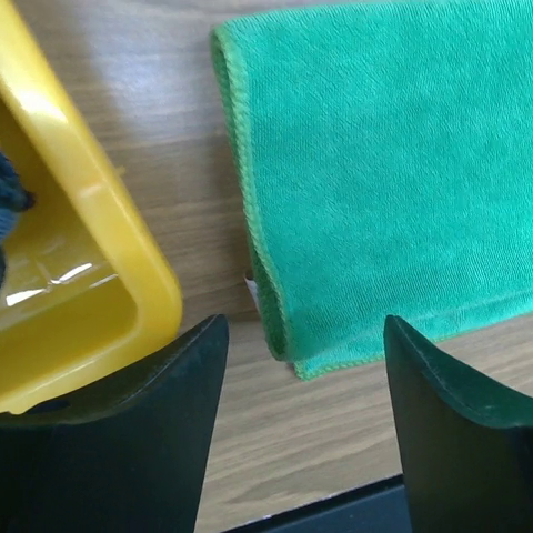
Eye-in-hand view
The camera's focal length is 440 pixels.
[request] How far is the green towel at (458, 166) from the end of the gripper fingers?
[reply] approx. 3.8 inches
